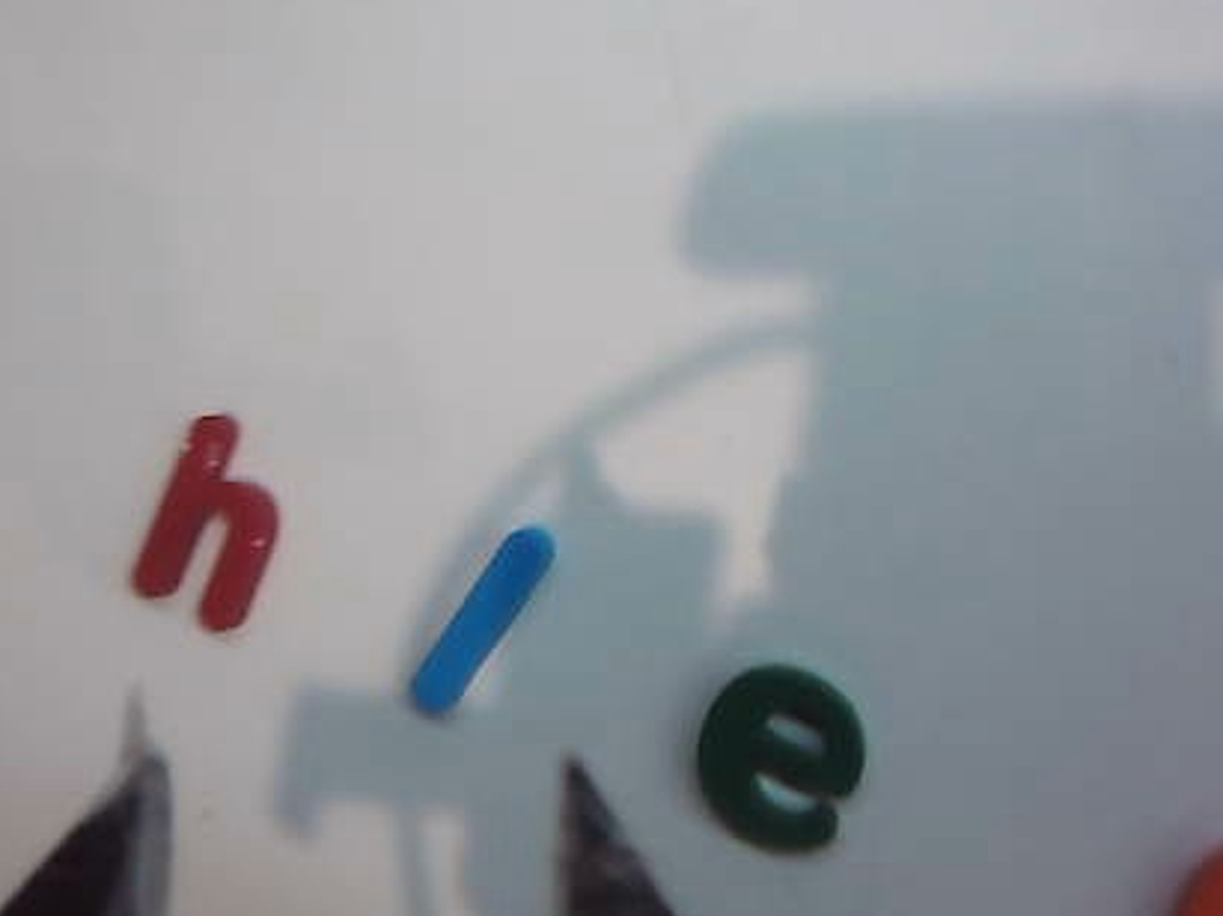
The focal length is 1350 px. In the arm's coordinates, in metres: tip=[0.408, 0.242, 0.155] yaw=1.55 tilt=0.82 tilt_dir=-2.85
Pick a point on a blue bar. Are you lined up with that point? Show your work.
Blue bar: at (528, 551)
Going straight down, the gripper lands at: (663, 681)
Gap right in the picture ≈ -0.020 m
Gap up in the picture ≈ 0.019 m
Picture right, in the arm's axes = (cos(yaw), sin(yaw)) = (cos(1.55), sin(1.55)) = (0.021, 1.000)
Picture up, in the arm's axes = (-sin(yaw), cos(yaw)) = (-1.000, 0.021)
Move = gap right × picture right + gap up × picture up = -0.020 × (0.021, 1.000) + 0.019 × (-1.000, 0.021) = (-0.019, -0.020) m
Goal = tip + move = (0.408, 0.242) + (-0.019, -0.020) = (0.389, 0.222) m
Length of the move = √((-0.019)² + (-0.020)²) = 0.028 m
Lined up (within 0.02 m)? 0.028 ≥ 0.02, so no
